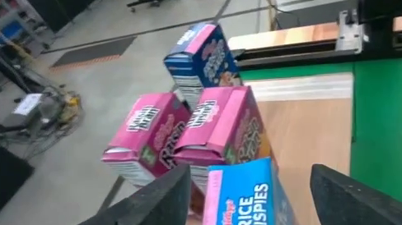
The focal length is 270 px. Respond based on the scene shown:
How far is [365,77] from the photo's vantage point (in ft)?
1.682

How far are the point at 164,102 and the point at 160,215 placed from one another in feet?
0.559

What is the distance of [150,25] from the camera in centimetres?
377.6

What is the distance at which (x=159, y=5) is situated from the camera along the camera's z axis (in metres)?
4.199

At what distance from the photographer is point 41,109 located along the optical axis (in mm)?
3055

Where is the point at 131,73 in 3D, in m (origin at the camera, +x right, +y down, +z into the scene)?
(-0.732, -0.412, 2.962)

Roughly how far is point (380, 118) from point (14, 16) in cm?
538.7

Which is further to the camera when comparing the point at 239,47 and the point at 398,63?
the point at 239,47

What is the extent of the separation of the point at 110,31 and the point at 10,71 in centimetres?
160.2

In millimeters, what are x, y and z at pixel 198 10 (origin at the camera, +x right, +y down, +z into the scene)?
(-25, -1293, 3474)

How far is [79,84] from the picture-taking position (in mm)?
3288

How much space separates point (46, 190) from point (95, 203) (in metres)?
0.587

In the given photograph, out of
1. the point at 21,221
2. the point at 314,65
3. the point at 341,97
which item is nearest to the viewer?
the point at 341,97

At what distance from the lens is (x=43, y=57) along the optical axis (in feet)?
15.212

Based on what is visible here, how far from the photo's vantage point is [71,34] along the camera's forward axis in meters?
4.957

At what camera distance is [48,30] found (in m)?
4.931

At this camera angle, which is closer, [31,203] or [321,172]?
[321,172]
